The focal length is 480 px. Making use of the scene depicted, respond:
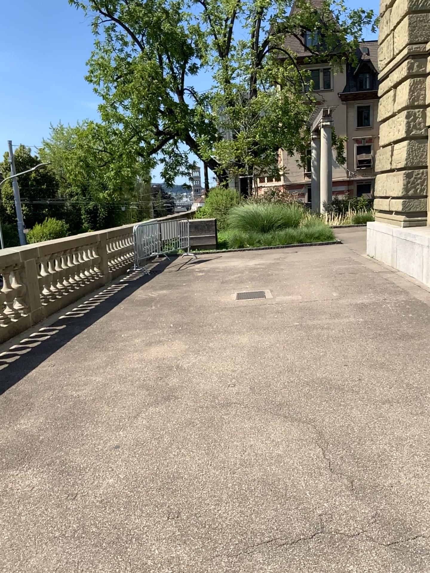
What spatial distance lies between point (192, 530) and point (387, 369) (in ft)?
7.53

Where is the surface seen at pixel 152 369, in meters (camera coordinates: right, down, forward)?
(-0.57, 0.83, 4.45)

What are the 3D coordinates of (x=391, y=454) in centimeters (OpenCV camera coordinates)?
(101, 99, 271)

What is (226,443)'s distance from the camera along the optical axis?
119 inches

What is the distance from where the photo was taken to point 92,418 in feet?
11.6

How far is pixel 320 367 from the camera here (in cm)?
412

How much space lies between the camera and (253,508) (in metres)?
2.37

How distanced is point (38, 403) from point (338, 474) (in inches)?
98.5

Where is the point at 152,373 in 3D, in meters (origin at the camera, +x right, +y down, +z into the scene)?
(-0.56, 0.85, 4.34)

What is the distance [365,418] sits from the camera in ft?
10.3

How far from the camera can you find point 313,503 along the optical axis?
7.75ft

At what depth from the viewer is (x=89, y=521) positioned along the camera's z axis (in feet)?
7.86

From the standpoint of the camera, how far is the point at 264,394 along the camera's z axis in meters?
3.70

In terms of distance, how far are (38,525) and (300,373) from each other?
7.65 ft

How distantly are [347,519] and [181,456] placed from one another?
107cm

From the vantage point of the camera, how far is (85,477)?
2.80 meters
